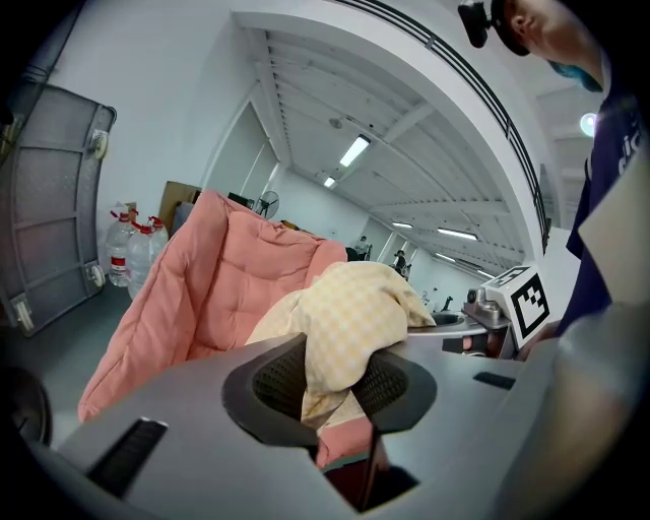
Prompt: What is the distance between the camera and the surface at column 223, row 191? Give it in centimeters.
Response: The surface at column 223, row 191 sits about 252.6 centimeters away.

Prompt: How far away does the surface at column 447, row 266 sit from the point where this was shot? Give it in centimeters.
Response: 532.6 centimeters from the camera.

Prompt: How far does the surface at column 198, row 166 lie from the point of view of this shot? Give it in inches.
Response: 56.5 inches or so.

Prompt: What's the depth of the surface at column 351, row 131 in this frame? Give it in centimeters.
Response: 226.0 centimeters or so.

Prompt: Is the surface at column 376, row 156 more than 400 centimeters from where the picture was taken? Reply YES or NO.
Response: NO

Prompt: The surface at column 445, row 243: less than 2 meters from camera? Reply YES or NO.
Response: NO

